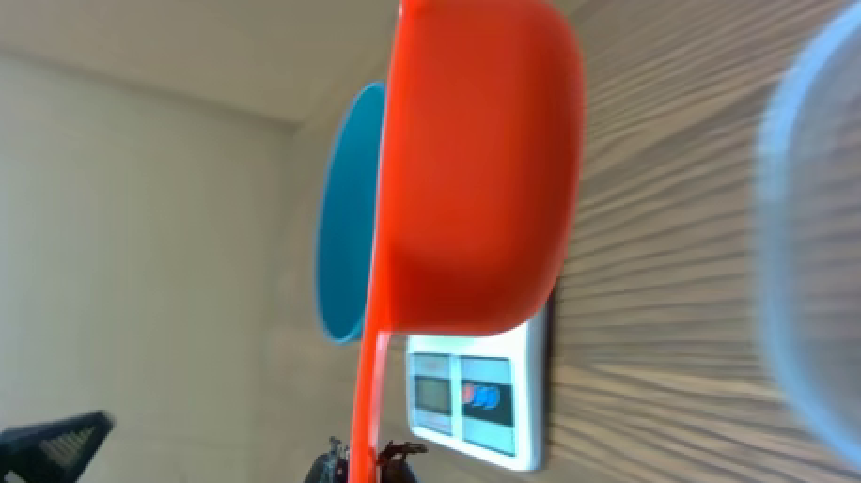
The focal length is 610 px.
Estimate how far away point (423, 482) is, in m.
0.467
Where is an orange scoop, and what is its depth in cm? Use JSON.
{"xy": [485, 77], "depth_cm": 9.2}
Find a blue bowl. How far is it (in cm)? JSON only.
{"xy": [352, 179], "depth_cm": 46.3}
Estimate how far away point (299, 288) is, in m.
0.925
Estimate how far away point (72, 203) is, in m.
1.006
